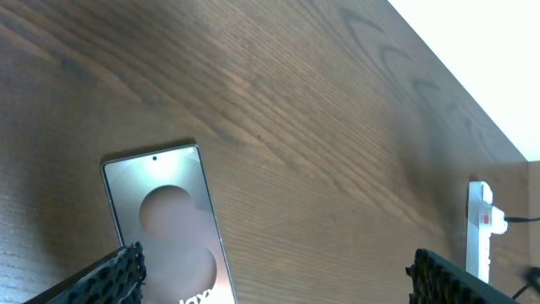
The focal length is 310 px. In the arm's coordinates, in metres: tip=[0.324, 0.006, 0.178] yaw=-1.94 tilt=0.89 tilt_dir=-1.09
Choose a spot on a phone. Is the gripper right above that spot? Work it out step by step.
Phone: pixel (156, 184)
Spot straight below the gripper: (134, 231)
Gap right in the picture ≈ 0.012 m
Gap up in the picture ≈ 0.037 m
Picture right, in the arm's axes = (cos(yaw), sin(yaw)) = (cos(-1.94), sin(-1.94)) = (-0.361, -0.933)
Picture up, in the arm's axes = (-sin(yaw), cos(yaw)) = (0.933, -0.361)
Move = gap right · picture right + gap up · picture up = 0.012 · (-0.361, -0.933) + 0.037 · (0.933, -0.361) = (0.030, -0.025) m
Goal = tip + move = (0.324, 0.006) + (0.030, -0.025) = (0.354, -0.019) m
Length of the move = √(0.030² + (-0.025)²) = 0.039 m
Lined up (within 0.02 m)? 0.039 ≥ 0.02, so no
